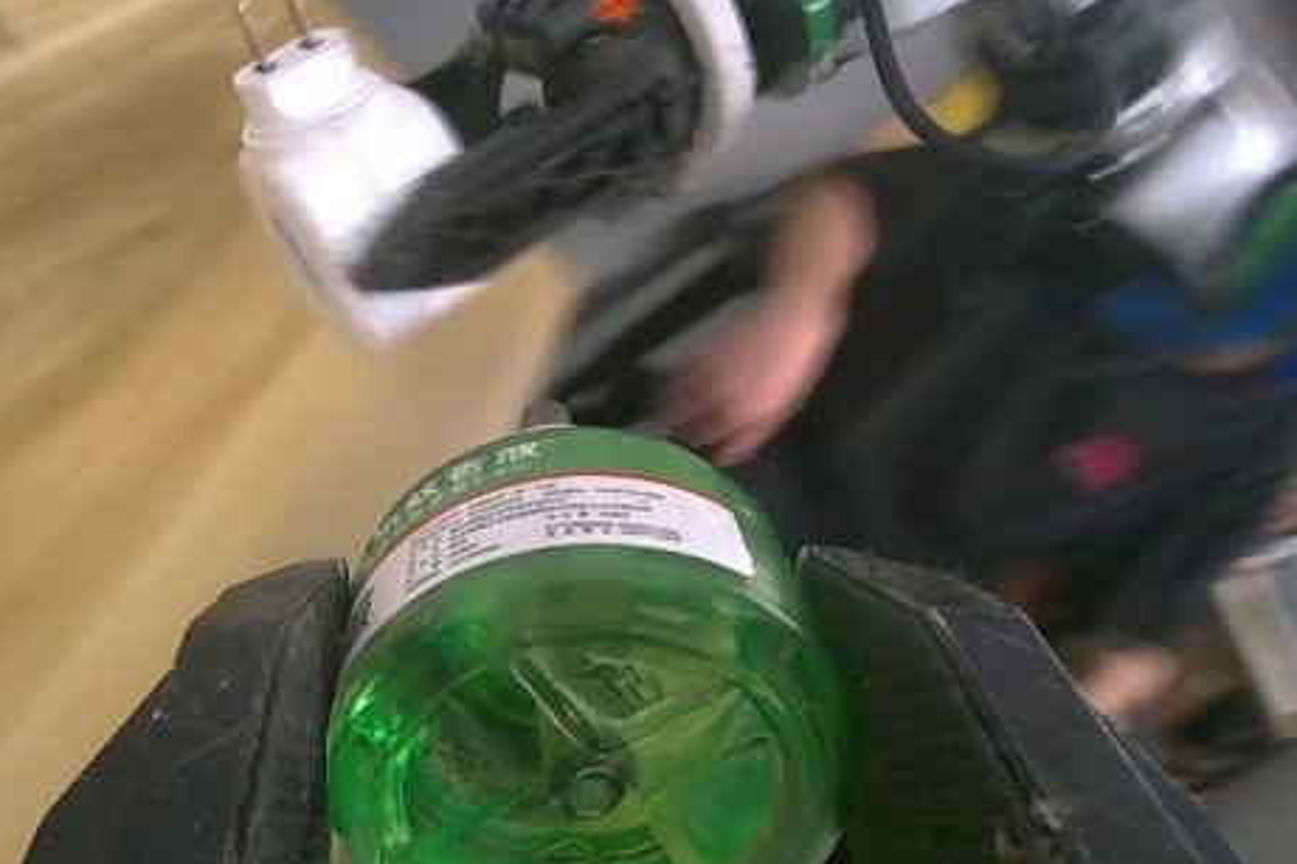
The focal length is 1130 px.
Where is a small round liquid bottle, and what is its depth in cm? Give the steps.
Position in the image: (578, 713)
Endpoints: (336, 697), (839, 697)
Span in pixels = 839 - 336 = 503 px
Actual span ≈ 3.7 cm
Depth = focal length * actual span / span in pixels = 1130 * 3.7 / 503 = 8.3 cm
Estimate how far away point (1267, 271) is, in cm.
34.5
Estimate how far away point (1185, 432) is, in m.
0.902
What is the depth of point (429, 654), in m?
0.081
